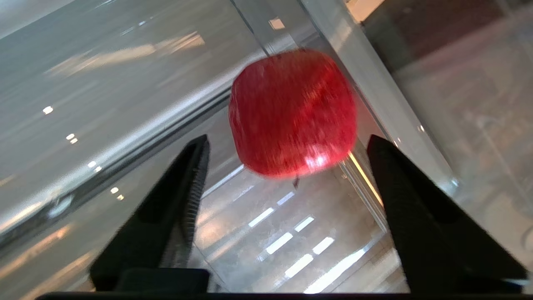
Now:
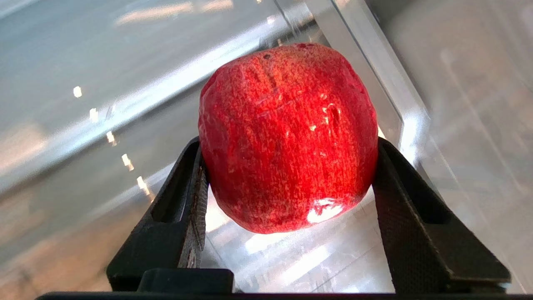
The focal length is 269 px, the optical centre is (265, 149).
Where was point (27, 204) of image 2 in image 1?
out of view
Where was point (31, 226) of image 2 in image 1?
out of view
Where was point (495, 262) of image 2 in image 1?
on the gripper
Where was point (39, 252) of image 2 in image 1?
out of view
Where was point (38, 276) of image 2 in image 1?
out of view
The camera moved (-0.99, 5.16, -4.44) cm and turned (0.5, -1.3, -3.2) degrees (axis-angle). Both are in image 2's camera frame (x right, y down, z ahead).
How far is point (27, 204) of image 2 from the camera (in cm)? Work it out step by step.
Same point in image 1: out of view, so can't triangulate
Estimated depth ~ 26.2 cm
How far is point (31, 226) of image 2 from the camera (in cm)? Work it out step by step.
Same point in image 1: out of view, so can't triangulate
Estimated depth ~ 26.4 cm
